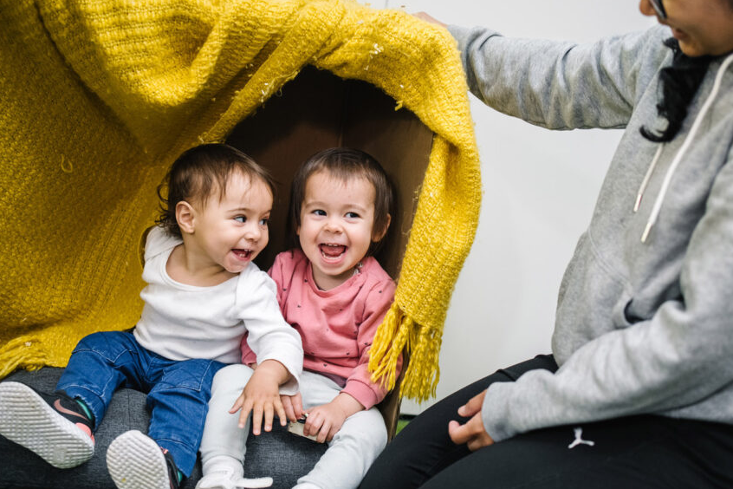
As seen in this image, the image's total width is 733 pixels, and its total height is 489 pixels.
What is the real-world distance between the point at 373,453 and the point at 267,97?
62 cm

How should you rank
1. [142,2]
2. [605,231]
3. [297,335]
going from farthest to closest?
[297,335] > [142,2] > [605,231]

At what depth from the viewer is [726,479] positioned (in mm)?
673

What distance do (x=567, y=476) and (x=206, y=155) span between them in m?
0.79

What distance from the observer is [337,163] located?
1204mm

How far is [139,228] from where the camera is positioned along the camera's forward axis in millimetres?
1269

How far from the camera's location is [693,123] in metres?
0.73

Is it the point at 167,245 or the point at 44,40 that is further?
the point at 167,245

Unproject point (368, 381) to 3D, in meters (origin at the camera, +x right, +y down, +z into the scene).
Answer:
(0.00, 0.24, 1.10)

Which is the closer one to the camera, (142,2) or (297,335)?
(142,2)

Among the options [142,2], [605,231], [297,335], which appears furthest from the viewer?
[297,335]

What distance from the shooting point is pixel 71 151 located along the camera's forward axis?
3.61 ft

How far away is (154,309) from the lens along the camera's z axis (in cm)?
115

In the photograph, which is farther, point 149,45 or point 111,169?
point 111,169

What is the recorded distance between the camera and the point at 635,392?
2.12ft

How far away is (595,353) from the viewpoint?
0.69 m

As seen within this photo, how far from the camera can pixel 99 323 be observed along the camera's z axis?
1.22 m

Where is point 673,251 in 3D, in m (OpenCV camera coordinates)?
(0.34, 0.01, 0.69)

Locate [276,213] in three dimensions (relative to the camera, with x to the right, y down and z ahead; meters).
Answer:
(-0.19, -0.07, 1.39)

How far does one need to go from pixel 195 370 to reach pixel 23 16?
60cm

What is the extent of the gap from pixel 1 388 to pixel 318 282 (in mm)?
553

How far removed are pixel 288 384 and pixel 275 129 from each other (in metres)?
0.56

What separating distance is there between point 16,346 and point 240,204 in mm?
451
